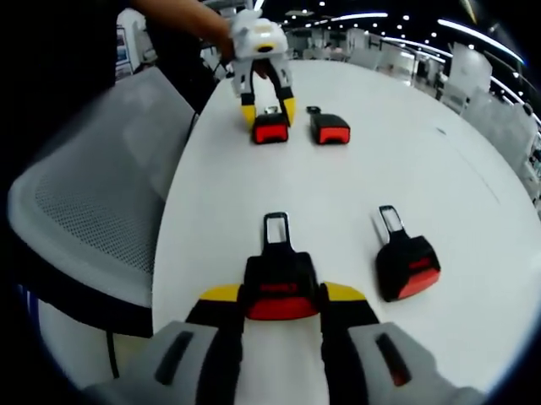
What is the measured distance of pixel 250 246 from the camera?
0.15 metres

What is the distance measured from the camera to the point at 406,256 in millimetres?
103

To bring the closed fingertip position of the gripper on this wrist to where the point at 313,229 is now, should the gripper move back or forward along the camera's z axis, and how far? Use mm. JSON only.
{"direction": "forward", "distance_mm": 33}

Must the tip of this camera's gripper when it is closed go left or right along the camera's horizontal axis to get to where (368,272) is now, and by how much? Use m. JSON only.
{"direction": "right", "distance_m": 0.072}

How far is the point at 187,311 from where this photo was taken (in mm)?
117

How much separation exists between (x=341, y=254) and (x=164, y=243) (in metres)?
0.17

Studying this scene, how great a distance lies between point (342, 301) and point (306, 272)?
39mm

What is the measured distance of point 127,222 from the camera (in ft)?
0.49

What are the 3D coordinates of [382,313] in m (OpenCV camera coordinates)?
(0.083, 0.083, 0.103)

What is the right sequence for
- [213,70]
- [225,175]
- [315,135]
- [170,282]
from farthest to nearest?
1. [213,70]
2. [315,135]
3. [225,175]
4. [170,282]

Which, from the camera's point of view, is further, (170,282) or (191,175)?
(191,175)

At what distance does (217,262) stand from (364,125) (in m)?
0.33

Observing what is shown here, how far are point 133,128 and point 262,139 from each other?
8.29 inches

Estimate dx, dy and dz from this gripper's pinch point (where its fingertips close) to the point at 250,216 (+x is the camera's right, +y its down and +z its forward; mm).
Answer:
(-29, -53, 47)

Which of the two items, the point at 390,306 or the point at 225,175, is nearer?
the point at 390,306

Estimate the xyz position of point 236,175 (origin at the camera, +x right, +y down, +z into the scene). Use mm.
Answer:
(-49, -40, 213)

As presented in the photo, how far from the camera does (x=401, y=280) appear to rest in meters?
0.10

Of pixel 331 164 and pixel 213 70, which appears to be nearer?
pixel 331 164

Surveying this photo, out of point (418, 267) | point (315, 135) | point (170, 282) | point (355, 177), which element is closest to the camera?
point (418, 267)

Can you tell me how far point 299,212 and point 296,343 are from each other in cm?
11.7

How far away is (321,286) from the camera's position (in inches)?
4.30

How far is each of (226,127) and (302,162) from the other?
0.596 feet

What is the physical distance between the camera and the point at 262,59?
0.22 m

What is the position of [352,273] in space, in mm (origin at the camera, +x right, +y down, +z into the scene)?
(61, 54, 128)

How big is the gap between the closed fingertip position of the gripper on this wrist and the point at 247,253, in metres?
0.04

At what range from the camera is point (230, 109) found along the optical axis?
14.74 inches

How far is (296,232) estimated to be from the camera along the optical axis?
15.7 centimetres
